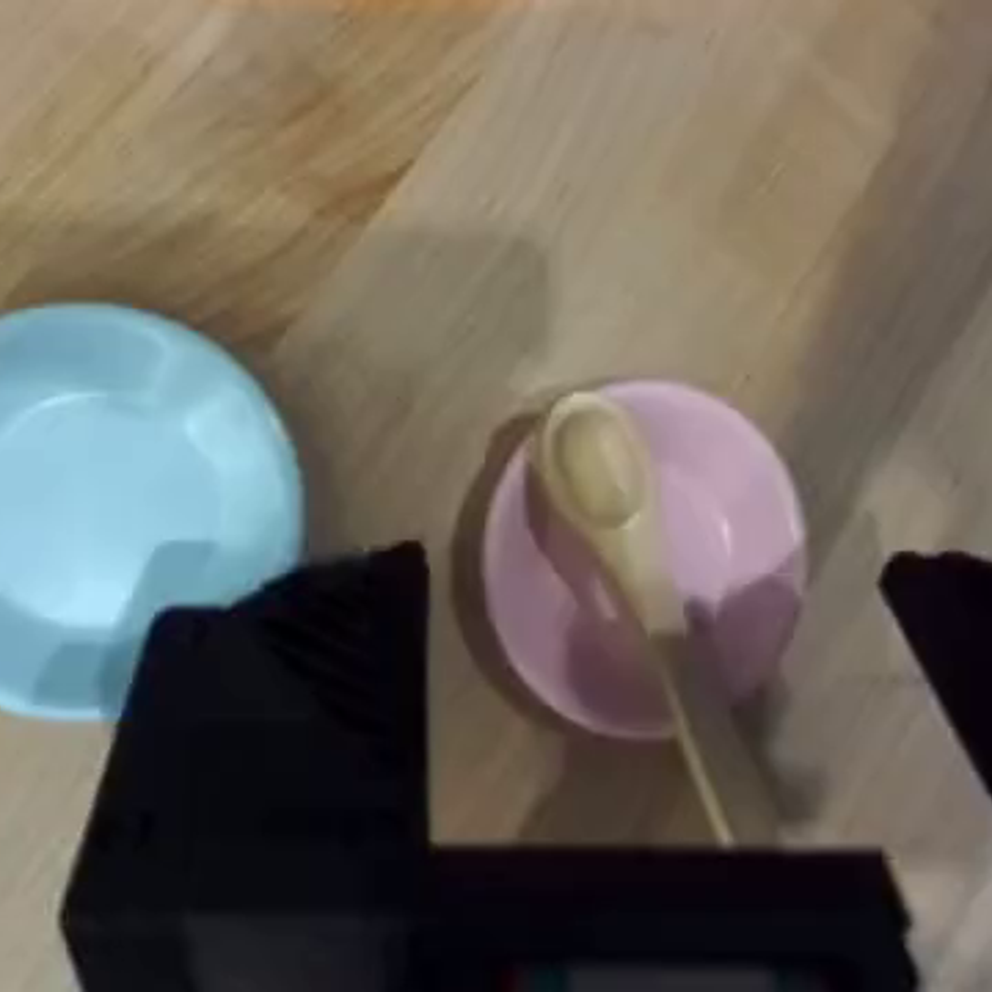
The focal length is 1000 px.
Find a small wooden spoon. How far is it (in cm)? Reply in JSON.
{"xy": [591, 456], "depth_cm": 21.4}
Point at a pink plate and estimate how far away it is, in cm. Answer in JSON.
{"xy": [731, 513], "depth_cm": 22.9}
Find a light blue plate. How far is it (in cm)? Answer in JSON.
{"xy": [84, 478], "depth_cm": 19.3}
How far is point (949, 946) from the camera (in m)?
0.26
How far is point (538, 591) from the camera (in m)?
0.22
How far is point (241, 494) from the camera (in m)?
0.20
